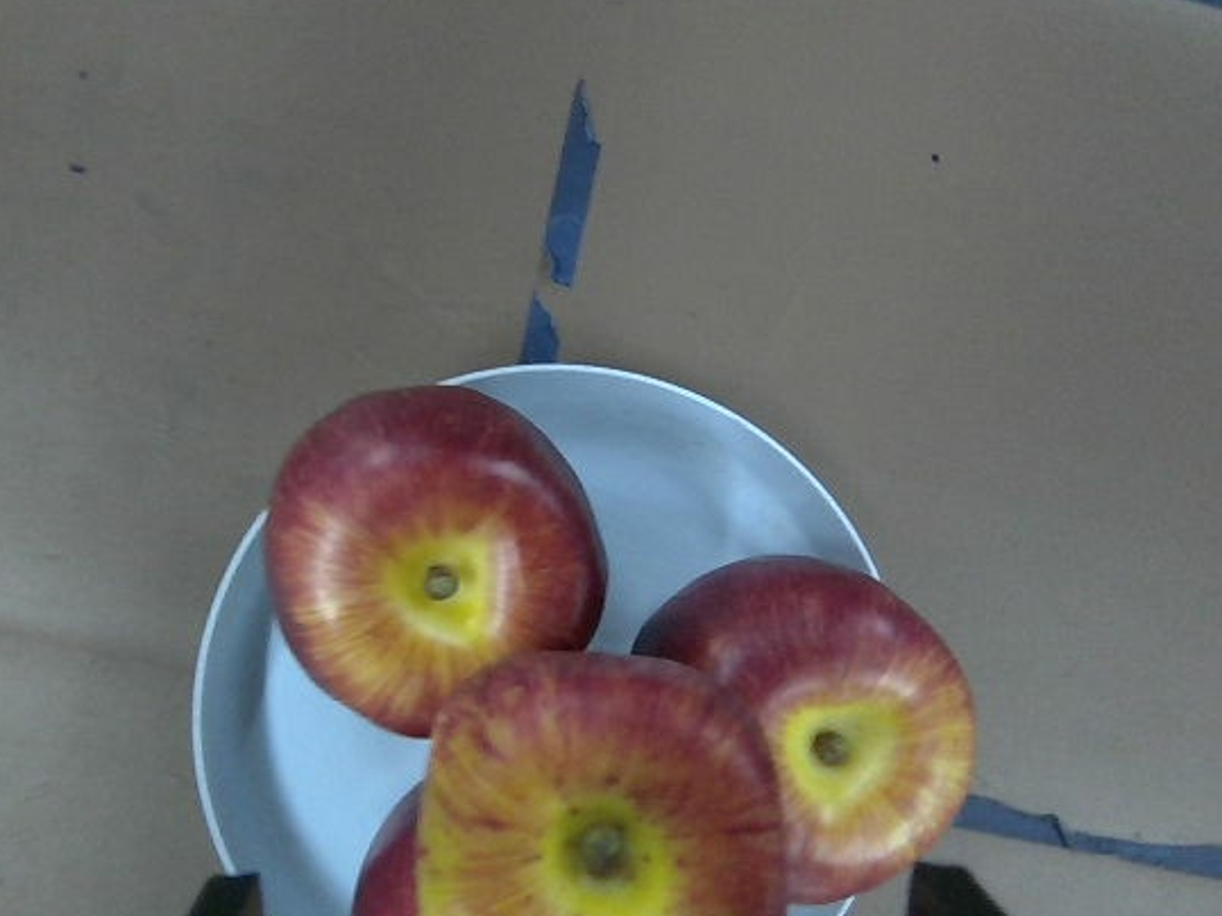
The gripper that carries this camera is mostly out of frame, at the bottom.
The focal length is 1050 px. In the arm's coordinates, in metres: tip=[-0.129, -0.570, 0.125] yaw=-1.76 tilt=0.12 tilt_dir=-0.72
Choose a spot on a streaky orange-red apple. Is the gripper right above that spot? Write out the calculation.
Streaky orange-red apple: pixel (599, 864)
Spot straight below the gripper: (579, 897)
Gap right in the image ≈ 0.003 m
Gap up in the image ≈ 0.005 m
Image right, in the arm's axes = (cos(yaw), sin(yaw)) = (cos(-1.76), sin(-1.76)) = (-0.188, -0.982)
Image up, in the arm's axes = (-sin(yaw), cos(yaw)) = (0.982, -0.188)
Move = gap right * image right + gap up * image up = 0.003 * (-0.188, -0.982) + 0.005 * (0.982, -0.188) = (0.004, -0.004) m
Target = tip + move = (-0.129, -0.570) + (0.004, -0.004) = (-0.125, -0.574) m
Length of the move = sqrt(0.004^2 + (-0.004)^2) = 0.006 m
Lined up (within 0.02 m)? 0.006 < 0.02, so yes
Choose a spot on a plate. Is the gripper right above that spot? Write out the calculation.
Plate: pixel (690, 486)
Spot straight below the gripper: (579, 897)
Gap right in the image ≈ 0.046 m
Gap up in the image ≈ 0.066 m
Image right, in the arm's axes = (cos(yaw), sin(yaw)) = (cos(-1.76), sin(-1.76)) = (-0.188, -0.982)
Image up, in the arm's axes = (-sin(yaw), cos(yaw)) = (0.982, -0.188)
Move = gap right * image right + gap up * image up = 0.046 * (-0.188, -0.982) + 0.066 * (0.982, -0.188) = (0.056, -0.058) m
Target = tip + move = (-0.129, -0.570) + (0.056, -0.058) = (-0.073, -0.628) m
Length of the move = sqrt(0.056^2 + (-0.058)^2) = 0.081 m
Lined up (within 0.02 m)? 0.081 >= 0.02, so no
